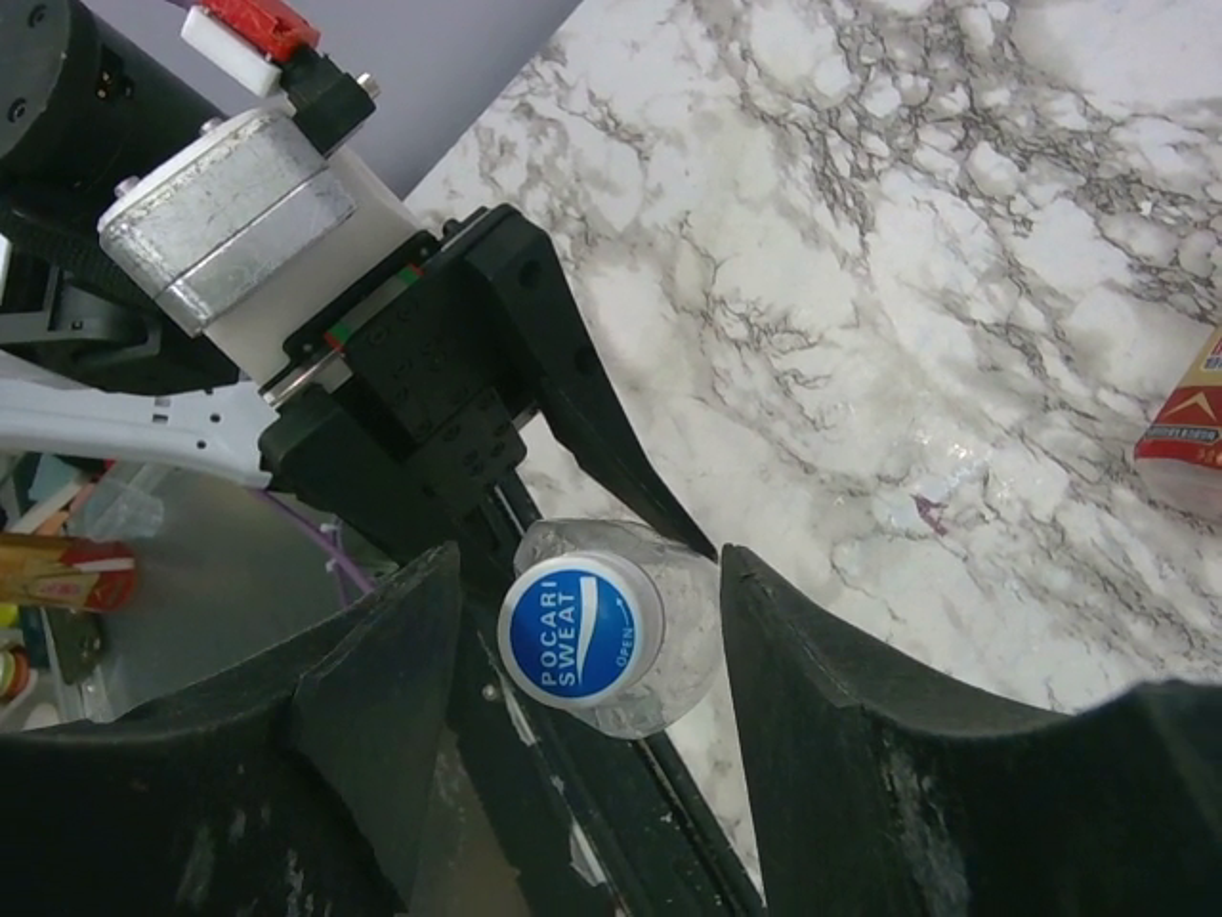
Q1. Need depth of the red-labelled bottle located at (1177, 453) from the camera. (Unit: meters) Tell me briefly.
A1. 0.318 m.

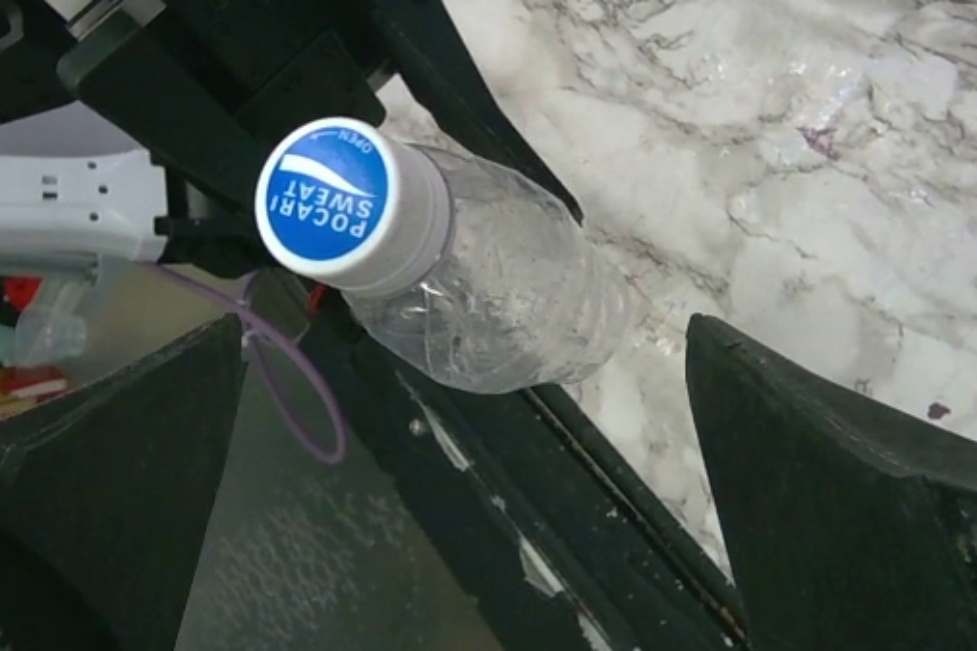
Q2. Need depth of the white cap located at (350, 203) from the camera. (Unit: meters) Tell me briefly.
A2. 0.129 m.

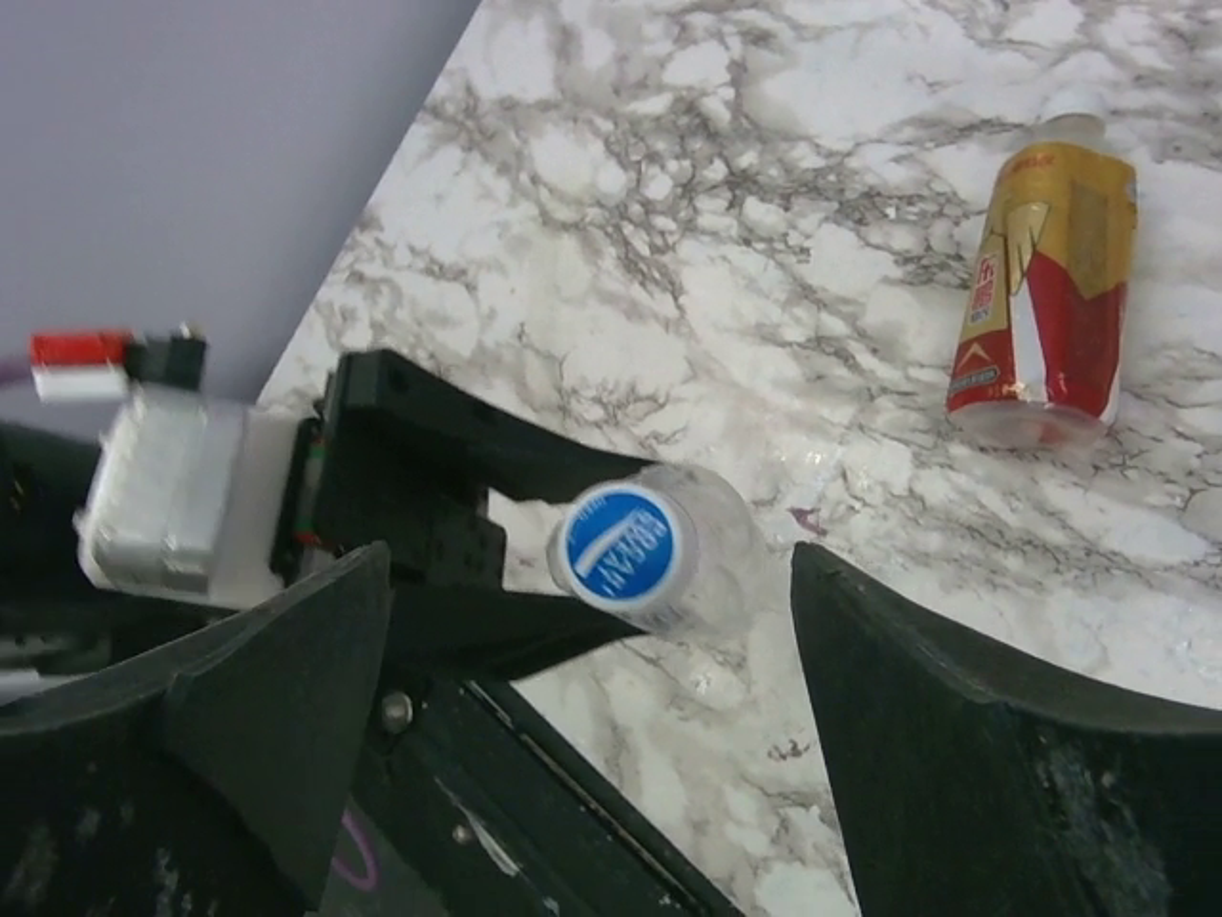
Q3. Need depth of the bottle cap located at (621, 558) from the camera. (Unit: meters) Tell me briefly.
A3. 0.165 m.

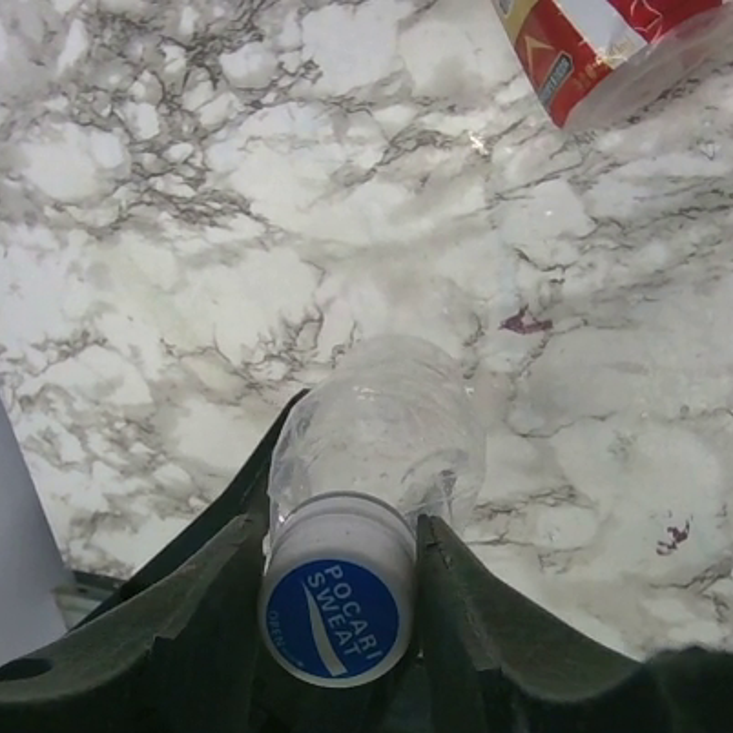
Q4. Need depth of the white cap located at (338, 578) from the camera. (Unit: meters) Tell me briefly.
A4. 0.128 m.

